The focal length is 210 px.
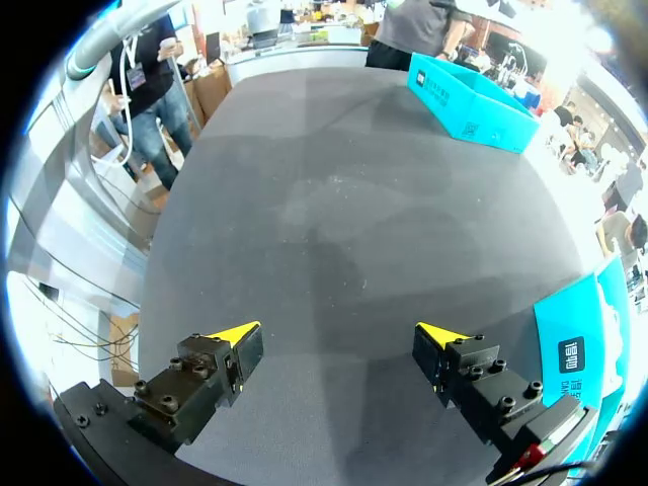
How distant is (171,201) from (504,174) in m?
0.734

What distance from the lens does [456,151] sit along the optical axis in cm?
39.2

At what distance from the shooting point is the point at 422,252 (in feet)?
0.910

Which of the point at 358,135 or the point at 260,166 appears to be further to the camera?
the point at 358,135

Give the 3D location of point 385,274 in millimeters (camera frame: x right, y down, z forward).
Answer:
(59, 33, 262)

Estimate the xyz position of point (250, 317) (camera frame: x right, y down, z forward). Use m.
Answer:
(-0.107, 0.083, 0.234)

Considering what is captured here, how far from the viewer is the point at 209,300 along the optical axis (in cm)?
24.0

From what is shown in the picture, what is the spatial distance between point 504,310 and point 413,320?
0.158 metres

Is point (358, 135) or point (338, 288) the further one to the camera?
point (358, 135)

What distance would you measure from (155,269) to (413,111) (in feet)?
2.238

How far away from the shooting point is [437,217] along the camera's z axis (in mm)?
305

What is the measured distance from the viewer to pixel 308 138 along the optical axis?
0.388 metres

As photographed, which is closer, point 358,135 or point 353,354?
point 353,354

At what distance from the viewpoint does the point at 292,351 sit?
0.219 m

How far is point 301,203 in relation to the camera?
1.019 feet

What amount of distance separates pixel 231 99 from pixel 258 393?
787 mm

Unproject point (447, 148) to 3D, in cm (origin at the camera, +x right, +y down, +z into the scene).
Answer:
(24.3, -22.5, 39.4)

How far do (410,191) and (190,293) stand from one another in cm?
37.0

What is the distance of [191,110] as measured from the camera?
1.024m

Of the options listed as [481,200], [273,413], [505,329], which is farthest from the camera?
[481,200]

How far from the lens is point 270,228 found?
0.290m

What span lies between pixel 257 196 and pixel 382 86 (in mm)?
584

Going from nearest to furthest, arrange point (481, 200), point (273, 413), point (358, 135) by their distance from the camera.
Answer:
point (273, 413) → point (481, 200) → point (358, 135)
